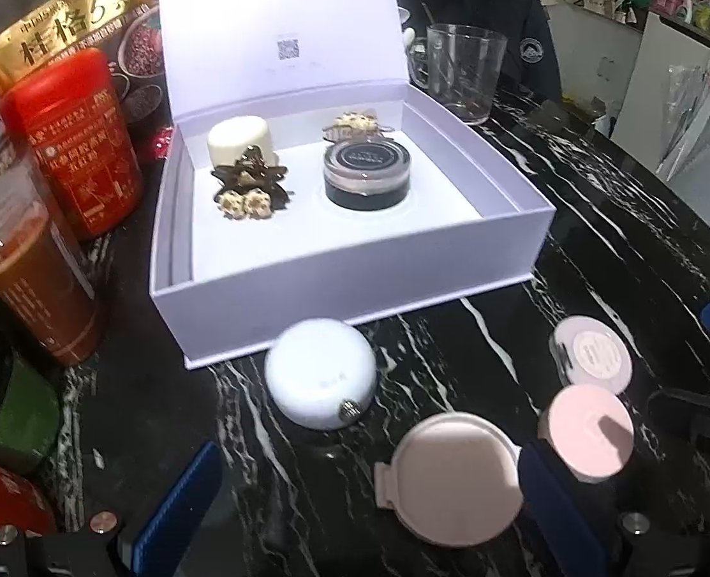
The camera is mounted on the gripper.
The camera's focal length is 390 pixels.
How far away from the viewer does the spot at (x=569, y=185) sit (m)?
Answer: 0.333
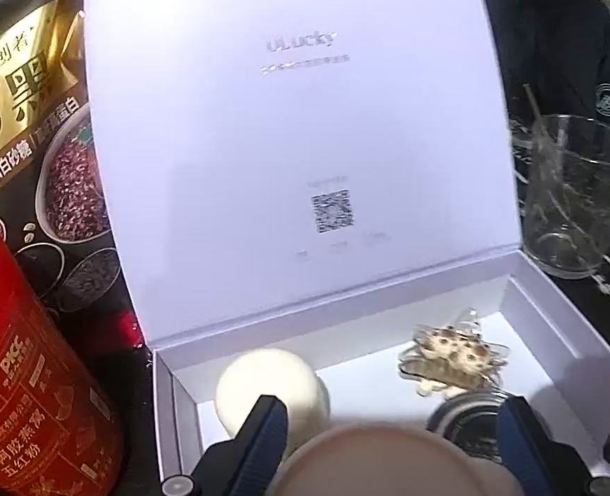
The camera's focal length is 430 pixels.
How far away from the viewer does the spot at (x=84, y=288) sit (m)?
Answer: 0.244
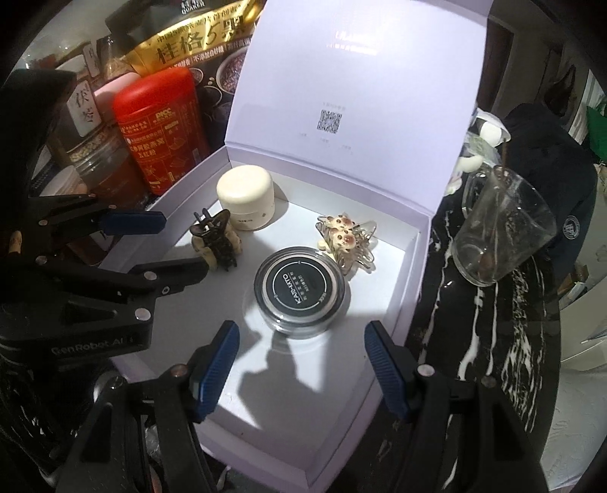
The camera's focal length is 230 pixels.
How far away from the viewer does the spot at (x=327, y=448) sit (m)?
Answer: 0.120
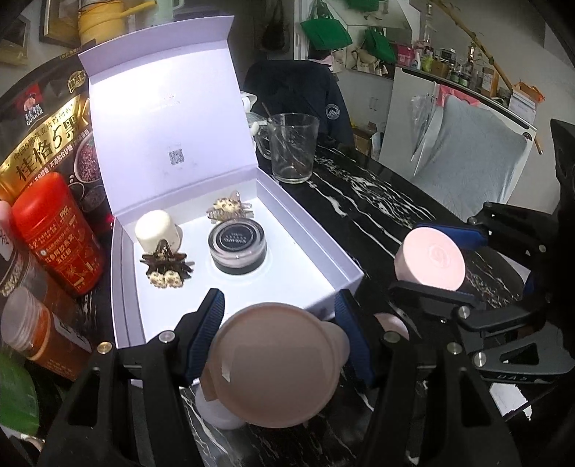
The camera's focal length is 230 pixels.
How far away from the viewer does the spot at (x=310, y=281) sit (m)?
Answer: 0.252
